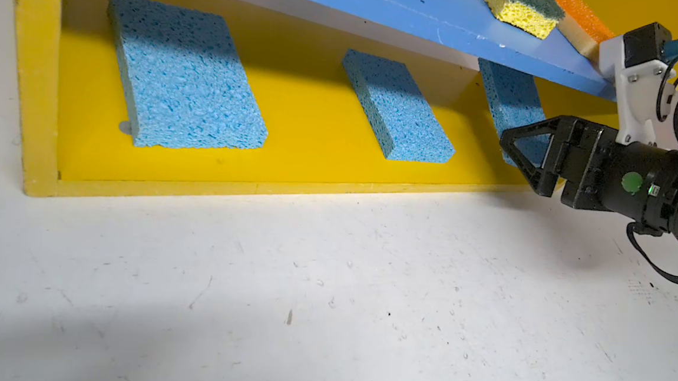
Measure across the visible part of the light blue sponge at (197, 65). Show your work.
Physical size: about 7.9 cm
Endpoints: (122, 80), (238, 58)
Size in pixels = sqrt((238 - 122)^2 + (80 - 58)^2) = 118 px
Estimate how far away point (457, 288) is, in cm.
30.8
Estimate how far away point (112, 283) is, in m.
0.19
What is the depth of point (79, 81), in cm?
22.8
